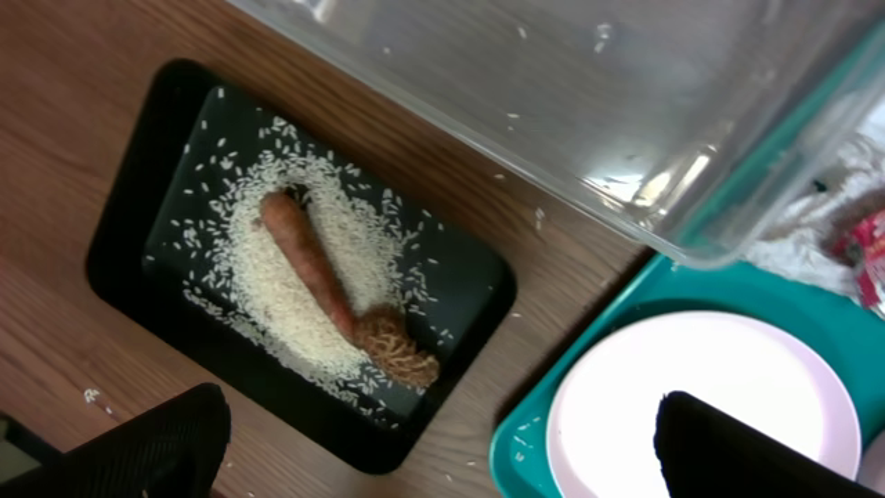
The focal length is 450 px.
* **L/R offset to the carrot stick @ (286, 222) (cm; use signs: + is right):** -10.6
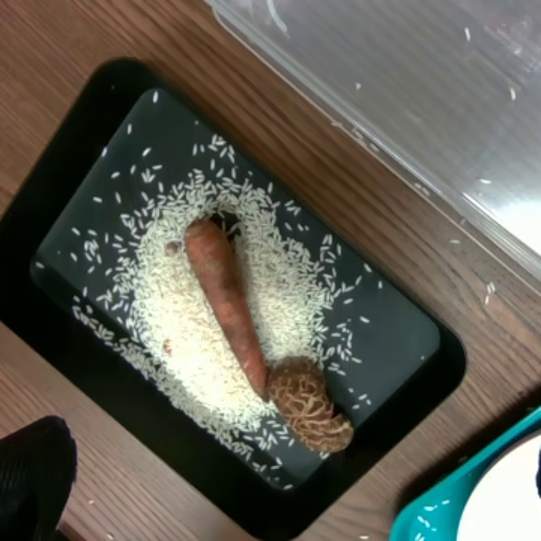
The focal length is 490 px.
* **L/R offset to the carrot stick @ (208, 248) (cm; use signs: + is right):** -6.0
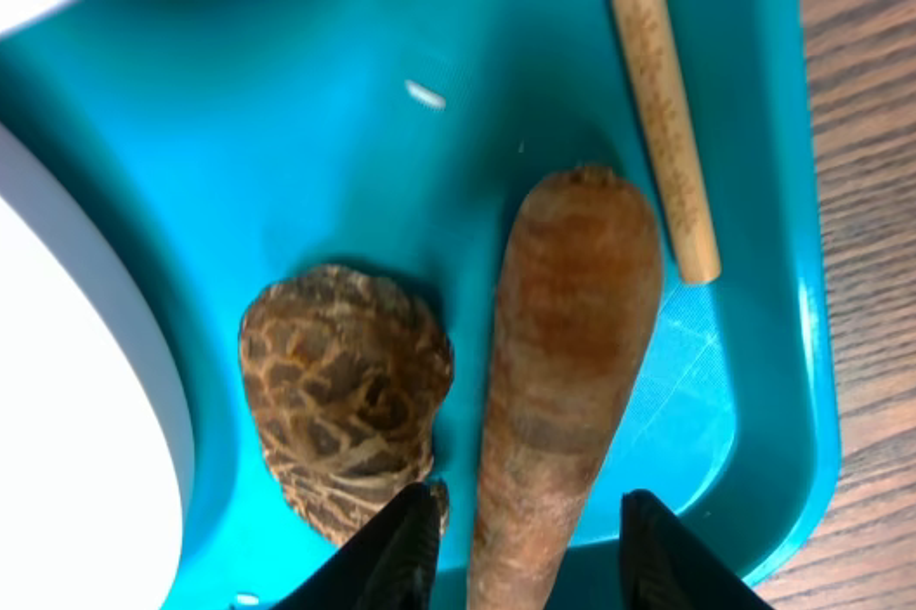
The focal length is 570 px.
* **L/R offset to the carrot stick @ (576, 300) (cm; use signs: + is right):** 0.8
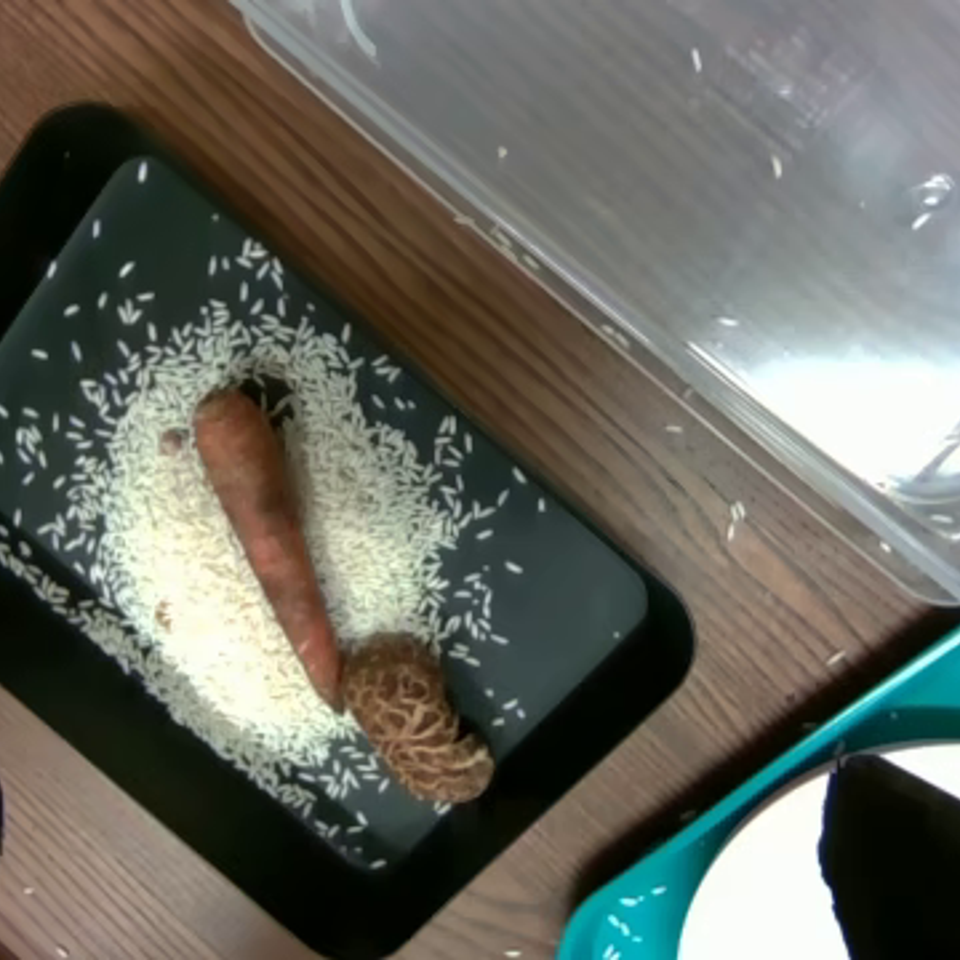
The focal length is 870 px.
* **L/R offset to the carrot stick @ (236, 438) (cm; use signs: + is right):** -6.0
